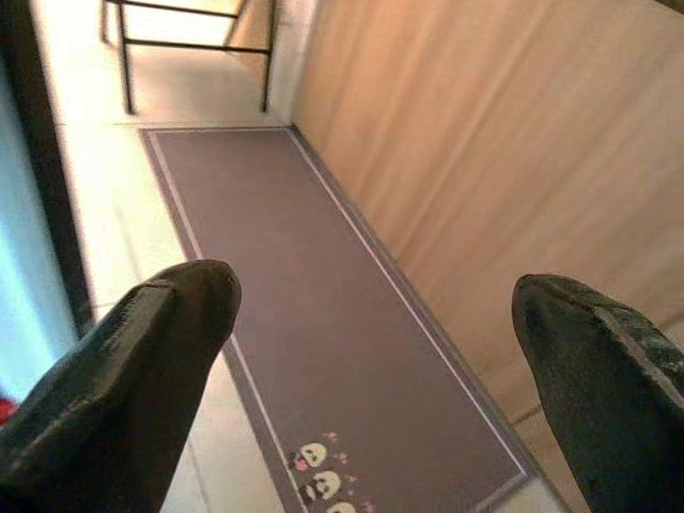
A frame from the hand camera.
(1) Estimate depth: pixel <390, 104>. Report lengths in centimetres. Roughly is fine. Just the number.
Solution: 109
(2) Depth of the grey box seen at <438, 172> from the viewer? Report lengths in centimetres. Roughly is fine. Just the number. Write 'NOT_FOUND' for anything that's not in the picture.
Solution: NOT_FOUND
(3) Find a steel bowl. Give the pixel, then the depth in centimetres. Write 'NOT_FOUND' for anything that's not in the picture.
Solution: NOT_FOUND
